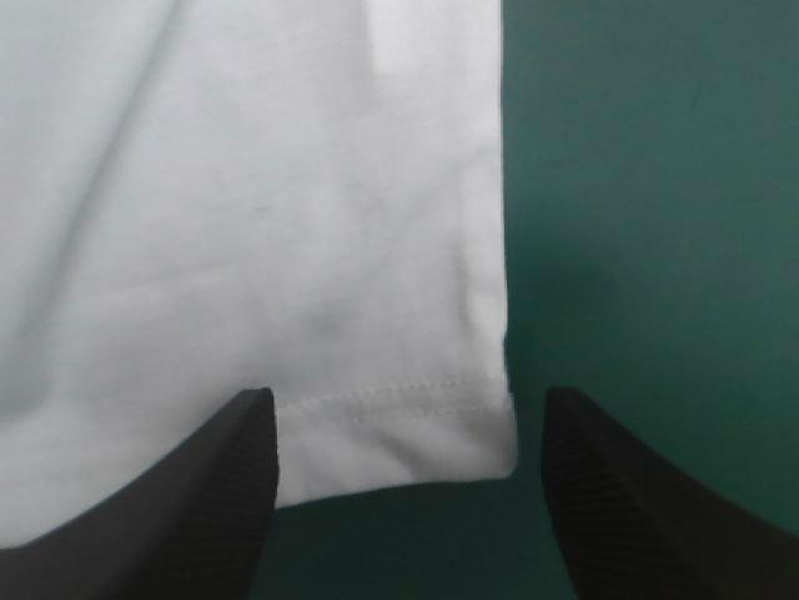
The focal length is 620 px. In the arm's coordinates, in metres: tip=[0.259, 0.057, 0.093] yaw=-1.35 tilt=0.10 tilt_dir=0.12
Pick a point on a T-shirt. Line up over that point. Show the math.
T-shirt: pixel (312, 274)
Spot straight below the gripper: (403, 397)
Error right in the picture: about -0.020 m
Error up in the picture: about 0.028 m
Picture right, in the arm's axes = (cos(yaw), sin(yaw)) = (cos(-1.35), sin(-1.35)) = (0.219, -0.976)
Picture up, in the arm's axes = (-sin(yaw), cos(yaw)) = (0.976, 0.219)
Move = error right * picture right + error up * picture up = -0.020 * (0.219, -0.976) + 0.028 * (0.976, 0.219) = (0.023, 0.026) m
New position = tip + move = (0.259, 0.057) + (0.023, 0.026) = (0.282, 0.083) m
Distance to move = sqrt(0.023^2 + 0.026^2) = 0.035 m
Lined up already (within 0.02 m)? 0.035 >= 0.02, so no
